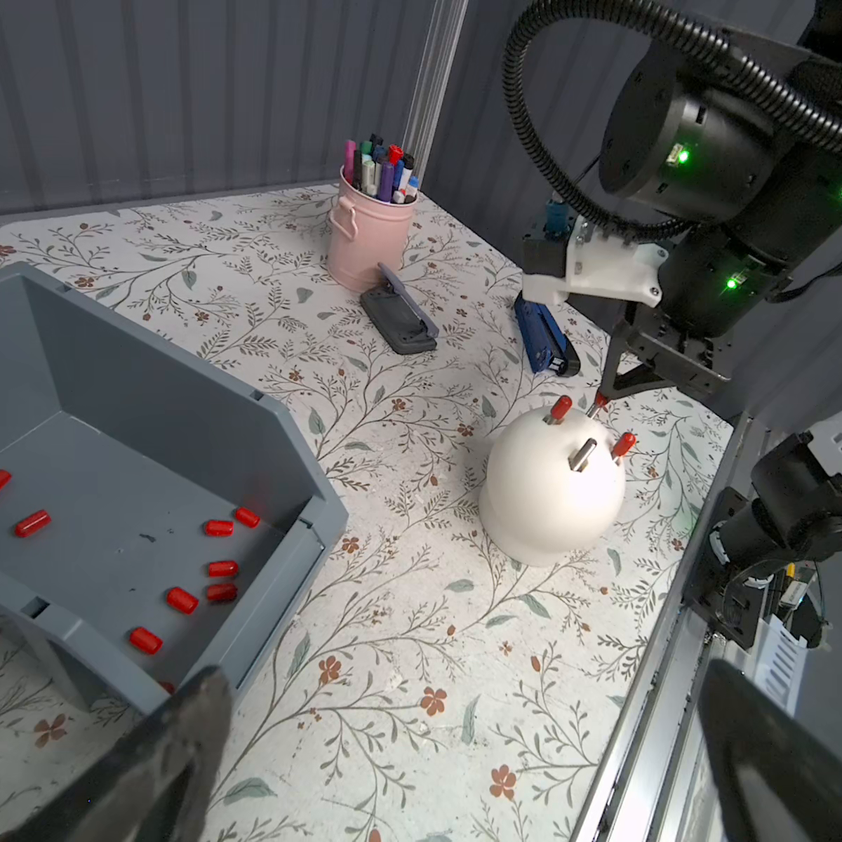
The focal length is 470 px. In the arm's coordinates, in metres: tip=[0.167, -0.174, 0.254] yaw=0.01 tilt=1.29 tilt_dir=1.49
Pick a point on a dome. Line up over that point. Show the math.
Dome: pixel (548, 495)
Going straight down, the gripper lands: below the image
Error right in the image ≈ 0.128 m
Error up in the image ≈ 0.193 m
Image right, in the arm's axes = (cos(yaw), sin(yaw)) = (cos(0.01), sin(0.01)) = (1.000, 0.010)
Image up, in the arm's axes = (-sin(yaw), cos(yaw)) = (-0.010, 1.000)
Move = error right × image right + error up × image up = 0.128 × (1.000, 0.010) + 0.193 × (-0.010, 1.000) = (0.126, 0.194) m
Target = tip + move = (0.167, -0.174) + (0.126, 0.194) = (0.293, 0.020) m
Length of the move = √(0.126² + 0.194²) = 0.231 m
Lined up to begin with (within 0.02 m)? 0.231 ≥ 0.02, so no
